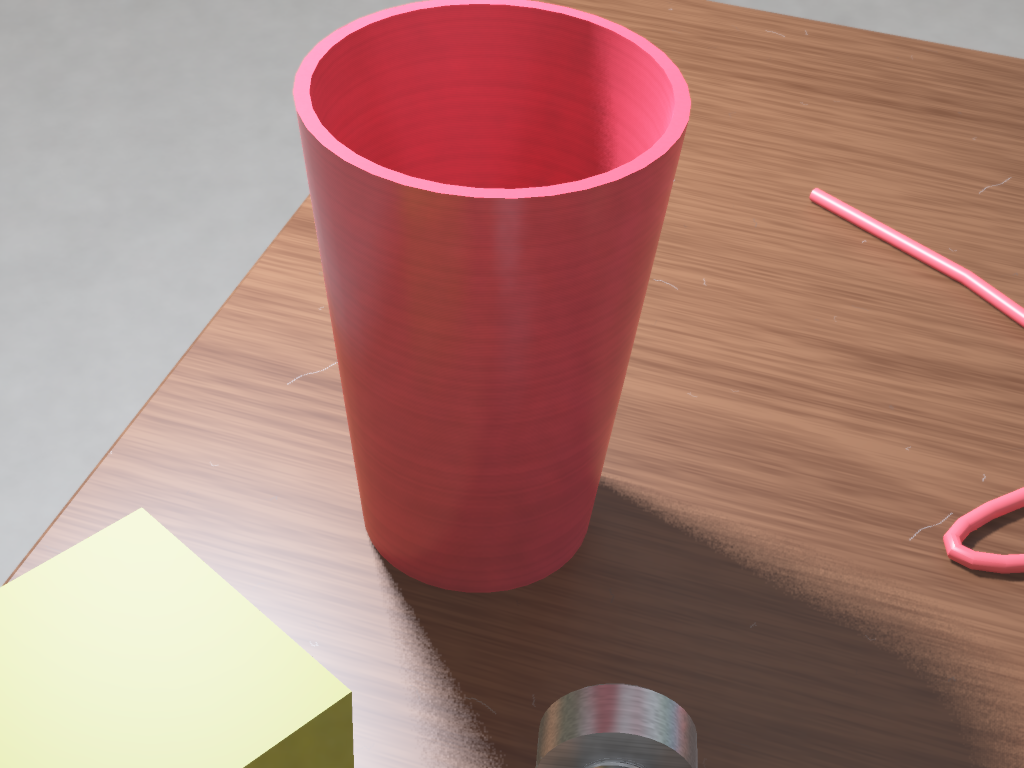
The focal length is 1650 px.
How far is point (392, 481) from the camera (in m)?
0.348
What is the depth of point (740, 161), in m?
0.508
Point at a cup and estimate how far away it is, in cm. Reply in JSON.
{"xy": [485, 278], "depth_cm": 29.8}
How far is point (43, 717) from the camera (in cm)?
26.1
